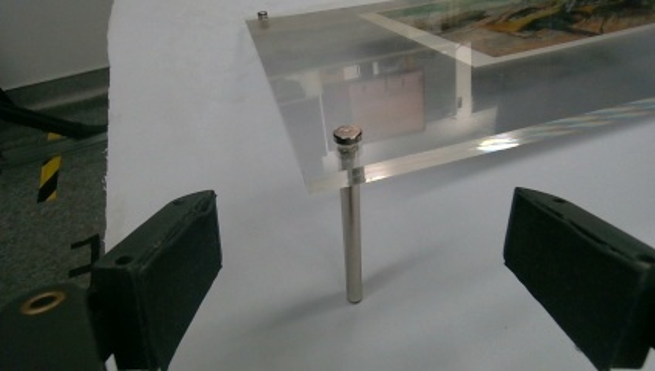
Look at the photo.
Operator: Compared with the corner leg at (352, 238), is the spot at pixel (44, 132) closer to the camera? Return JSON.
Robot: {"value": false}
